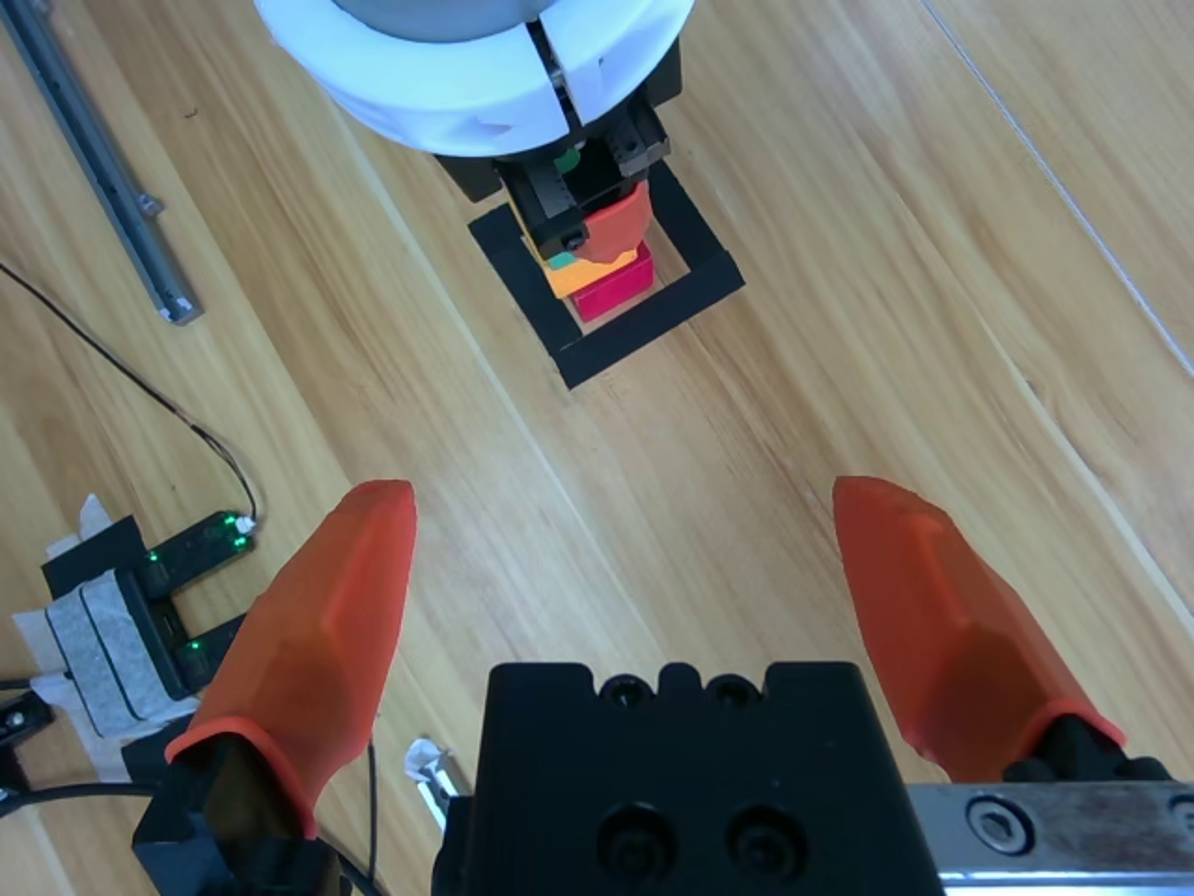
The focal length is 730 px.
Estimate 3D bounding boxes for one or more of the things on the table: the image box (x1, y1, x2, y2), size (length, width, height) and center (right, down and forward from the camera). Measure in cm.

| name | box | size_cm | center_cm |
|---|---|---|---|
| black electronic device | [43, 511, 256, 700] | [11.1, 8.6, 1.9] | [-22.2, 6.0, 36.2] |

